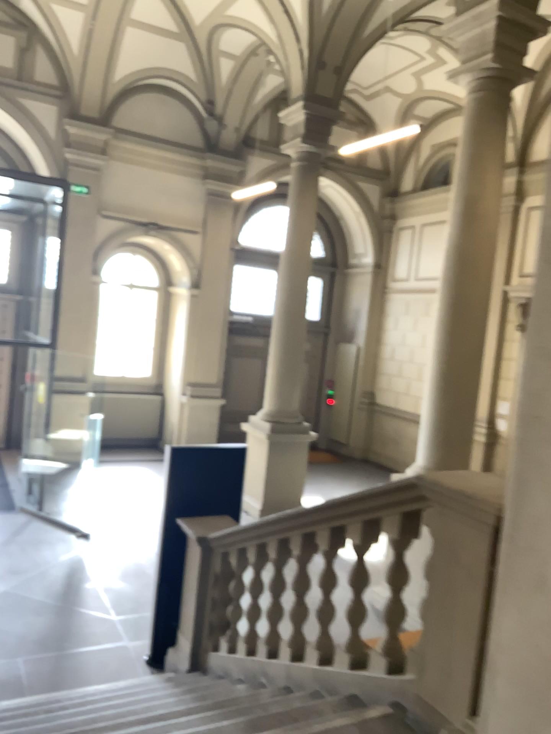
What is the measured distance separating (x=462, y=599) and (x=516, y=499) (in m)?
0.71

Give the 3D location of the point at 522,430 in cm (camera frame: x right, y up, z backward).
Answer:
(72, -21, -179)

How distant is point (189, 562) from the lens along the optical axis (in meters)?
4.78

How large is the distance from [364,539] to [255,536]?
3.36 feet

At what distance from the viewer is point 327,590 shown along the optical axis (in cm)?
339

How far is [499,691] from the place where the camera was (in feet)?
6.05

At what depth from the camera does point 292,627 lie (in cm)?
363

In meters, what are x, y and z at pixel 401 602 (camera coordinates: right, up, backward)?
(0.57, -1.09, -2.77)

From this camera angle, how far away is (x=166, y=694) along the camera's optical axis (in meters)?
3.57

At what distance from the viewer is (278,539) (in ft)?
12.2

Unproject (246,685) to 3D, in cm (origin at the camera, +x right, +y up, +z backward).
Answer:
(-15, -182, -345)

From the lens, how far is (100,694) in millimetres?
3705

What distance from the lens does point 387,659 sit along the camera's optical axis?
285 centimetres

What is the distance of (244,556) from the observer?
13.6ft
